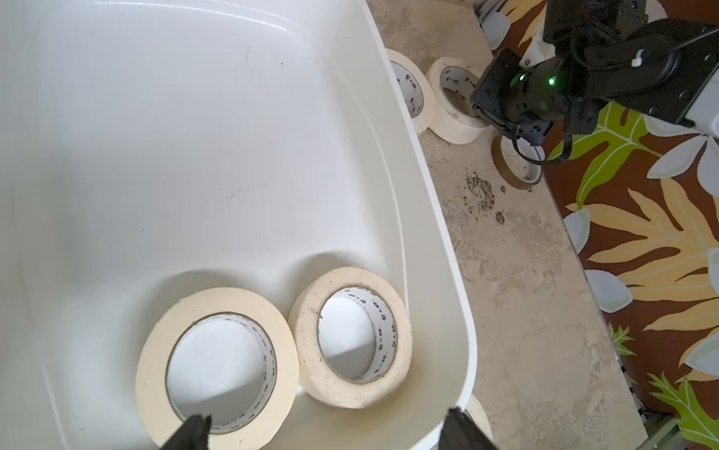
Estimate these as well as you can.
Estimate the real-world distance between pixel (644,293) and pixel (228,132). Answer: Approximately 646 millimeters.
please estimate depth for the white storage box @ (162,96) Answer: Approximately 329 millimeters.
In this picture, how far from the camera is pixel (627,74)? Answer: Approximately 279 millimeters.
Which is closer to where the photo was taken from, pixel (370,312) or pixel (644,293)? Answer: Pixel (370,312).
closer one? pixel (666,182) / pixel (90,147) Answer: Pixel (90,147).
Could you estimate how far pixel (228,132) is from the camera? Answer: Approximately 350 millimeters.
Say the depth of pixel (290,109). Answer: Approximately 397 millimeters.
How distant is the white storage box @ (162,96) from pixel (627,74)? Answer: Approximately 396 millimeters.
